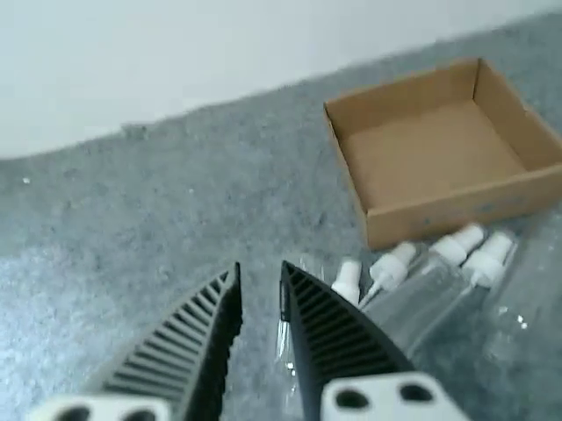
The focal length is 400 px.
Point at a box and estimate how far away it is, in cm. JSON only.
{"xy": [443, 151], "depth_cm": 38.3}
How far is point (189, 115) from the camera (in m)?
0.52
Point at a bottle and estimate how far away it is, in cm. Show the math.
Location: (389, 271)
Edges: (374, 263), (397, 286)
Size in pixels = √((397 - 374)² + (286 - 263)²) = 33 px
Physical size ≈ 2.4 cm
Depth = focal length × physical size / size in pixels = 400 × 2.4 / 33 = 29.1 cm
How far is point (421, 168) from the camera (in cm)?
37.6
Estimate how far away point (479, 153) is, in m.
0.37
